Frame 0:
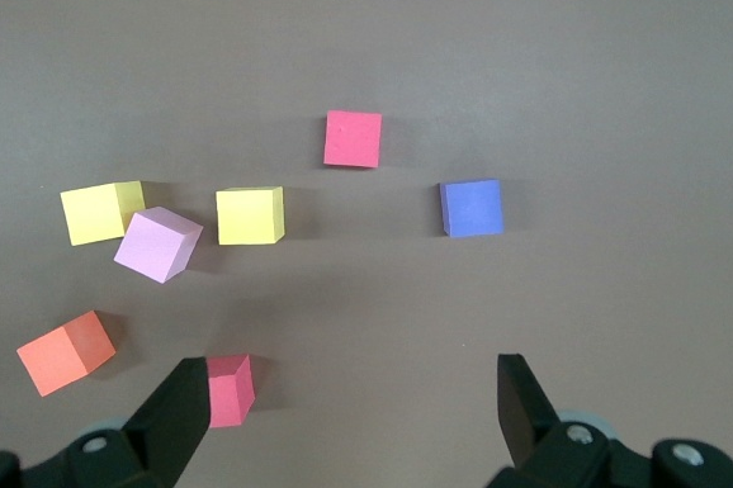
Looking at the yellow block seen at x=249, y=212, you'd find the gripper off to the right in this shot.
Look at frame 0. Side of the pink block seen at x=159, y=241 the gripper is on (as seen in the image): right
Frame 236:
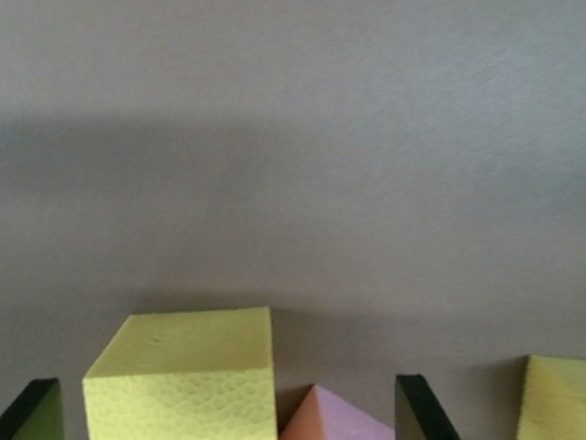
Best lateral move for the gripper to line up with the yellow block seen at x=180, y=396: left.
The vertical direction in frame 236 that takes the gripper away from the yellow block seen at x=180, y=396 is up.
